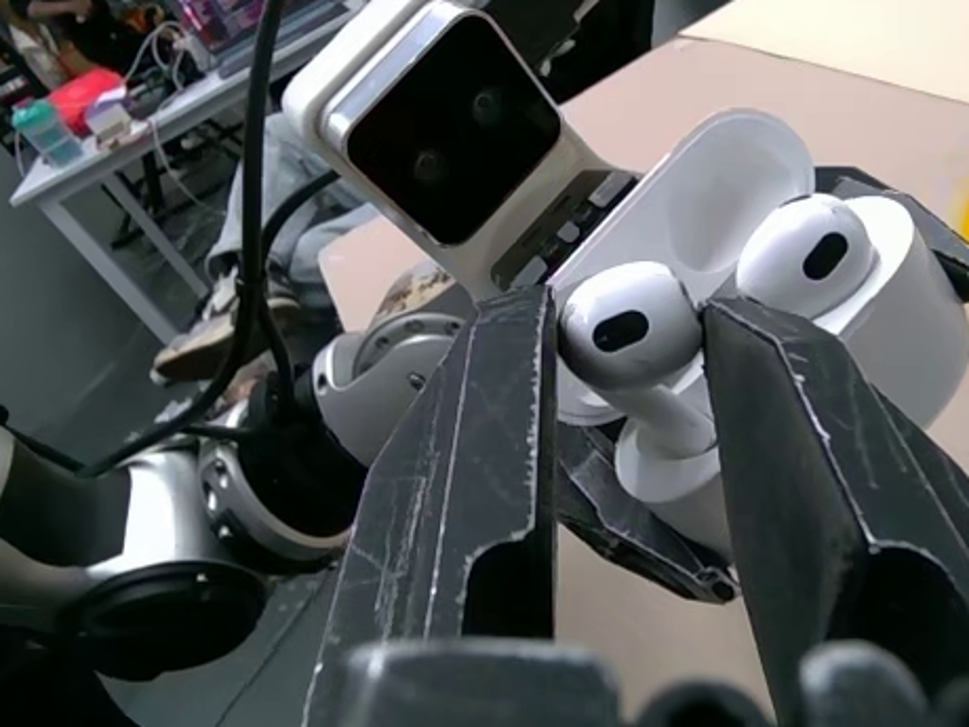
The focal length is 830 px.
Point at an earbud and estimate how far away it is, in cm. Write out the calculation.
Pixel: (628, 321)
Edge pixels: (573, 372), (696, 355)
Apparent span = sqrt((696 - 573)**2 + (372 - 355)**2) = 124 px
Physical span ~ 1.5 cm
Depth = focal length * physical span / apparent span = 830 * 1.5 / 124 = 10.0 cm
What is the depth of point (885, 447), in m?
0.067
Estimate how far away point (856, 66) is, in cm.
57.6
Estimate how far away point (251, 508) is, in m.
0.272
